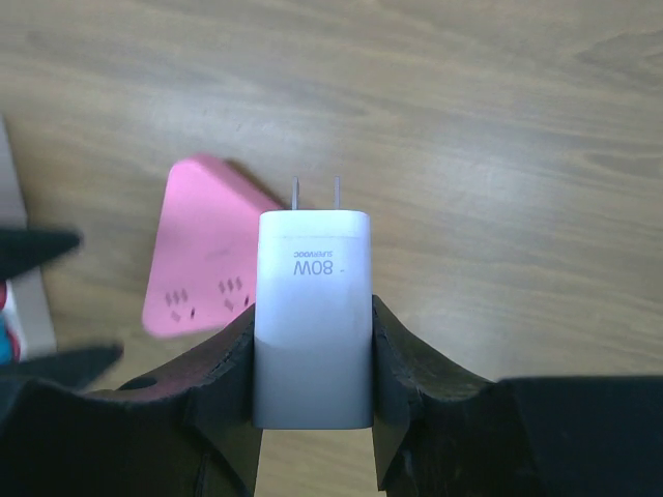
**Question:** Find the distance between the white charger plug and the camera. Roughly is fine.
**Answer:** 0.10 m.

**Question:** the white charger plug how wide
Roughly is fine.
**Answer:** 0.03 m.

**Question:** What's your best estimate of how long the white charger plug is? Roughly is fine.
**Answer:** 0.05 m.

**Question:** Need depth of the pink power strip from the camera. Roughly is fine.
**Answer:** 0.28 m.

